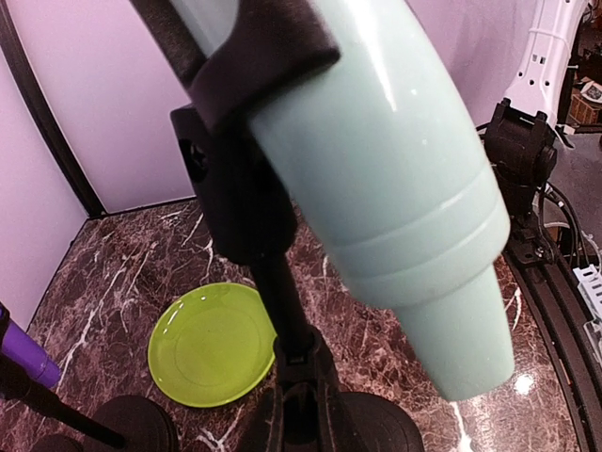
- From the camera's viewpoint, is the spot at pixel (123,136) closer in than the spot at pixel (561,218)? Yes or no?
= No.
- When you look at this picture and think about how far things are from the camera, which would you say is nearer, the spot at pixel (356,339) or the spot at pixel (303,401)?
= spot at pixel (303,401)
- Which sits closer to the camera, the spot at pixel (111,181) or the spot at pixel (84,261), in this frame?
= spot at pixel (84,261)
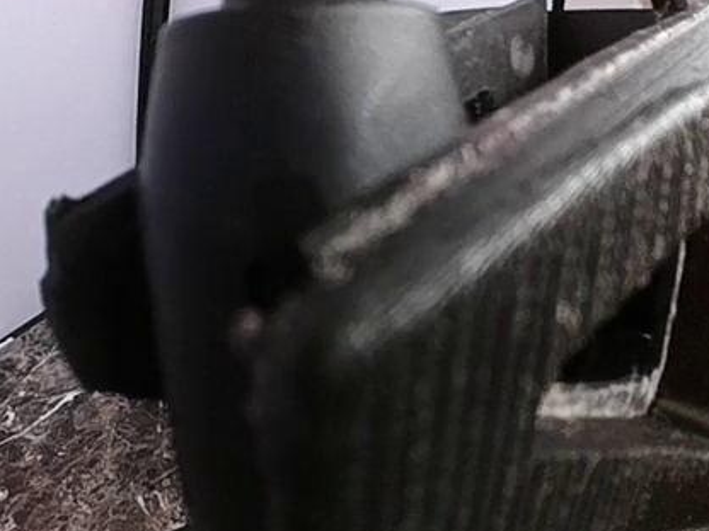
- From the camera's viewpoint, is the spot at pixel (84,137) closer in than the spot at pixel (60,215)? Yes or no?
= No.
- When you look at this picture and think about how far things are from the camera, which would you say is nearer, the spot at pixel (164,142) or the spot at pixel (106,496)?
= spot at pixel (164,142)
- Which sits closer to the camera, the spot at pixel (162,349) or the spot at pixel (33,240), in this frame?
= spot at pixel (162,349)
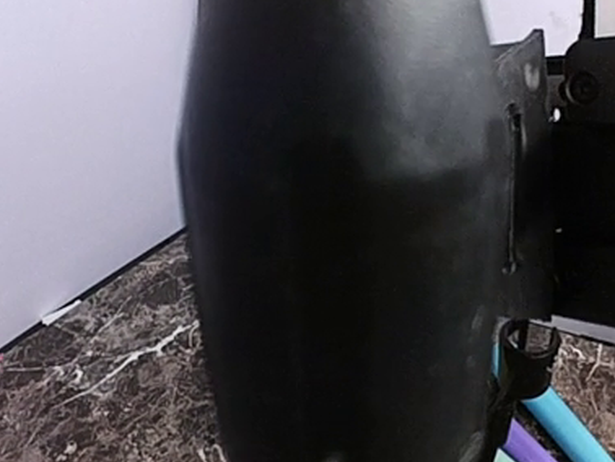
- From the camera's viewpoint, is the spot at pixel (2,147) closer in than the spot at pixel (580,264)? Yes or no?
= No.
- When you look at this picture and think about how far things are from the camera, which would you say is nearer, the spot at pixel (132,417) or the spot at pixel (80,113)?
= spot at pixel (132,417)
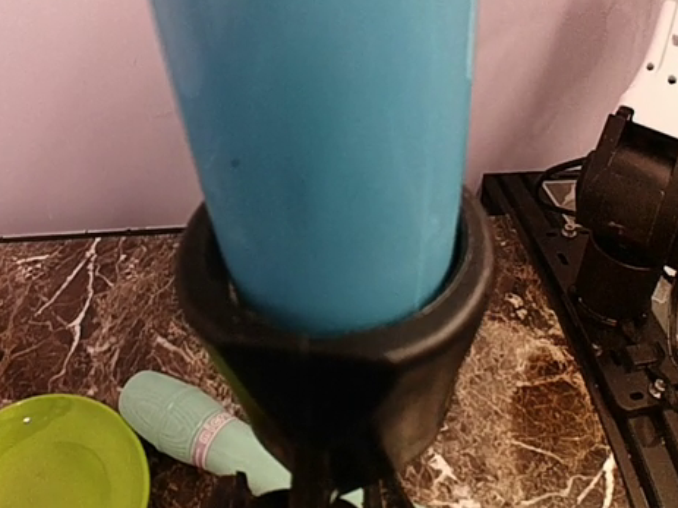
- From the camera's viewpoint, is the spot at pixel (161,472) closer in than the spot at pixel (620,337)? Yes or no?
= Yes.
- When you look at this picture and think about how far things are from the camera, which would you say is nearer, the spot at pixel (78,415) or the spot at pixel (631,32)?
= spot at pixel (78,415)
